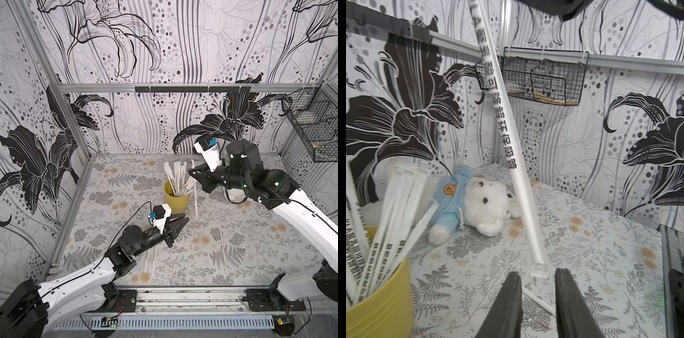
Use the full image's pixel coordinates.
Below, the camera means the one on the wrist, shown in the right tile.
How far across, left or right, is the teddy at (478,201) from the jaws?
Left 135mm
From the camera, how far is the teddy at (478,201)?
449mm
